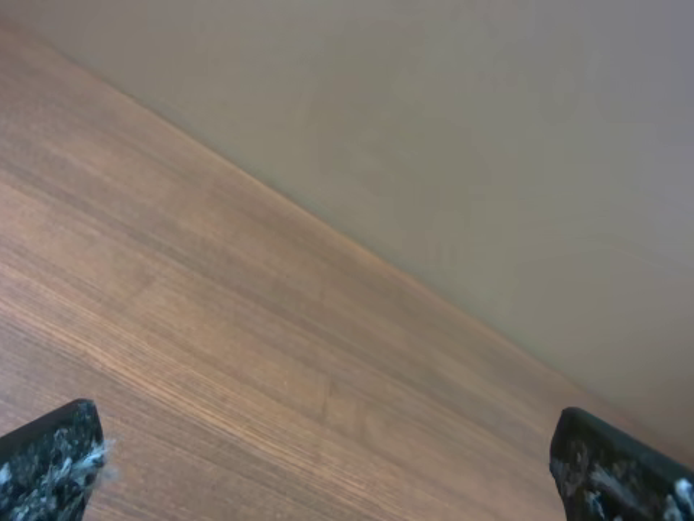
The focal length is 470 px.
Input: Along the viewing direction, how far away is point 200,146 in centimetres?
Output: 58.5 cm
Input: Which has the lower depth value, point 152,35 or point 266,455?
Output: Point 266,455
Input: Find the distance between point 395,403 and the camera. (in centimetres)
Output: 42.0 cm
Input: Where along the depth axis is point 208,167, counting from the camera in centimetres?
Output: 55.6 cm
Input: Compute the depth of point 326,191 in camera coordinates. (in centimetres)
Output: 62.5 cm
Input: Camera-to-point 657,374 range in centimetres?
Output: 72.7 cm
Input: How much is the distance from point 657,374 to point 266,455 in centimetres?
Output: 68.3 cm
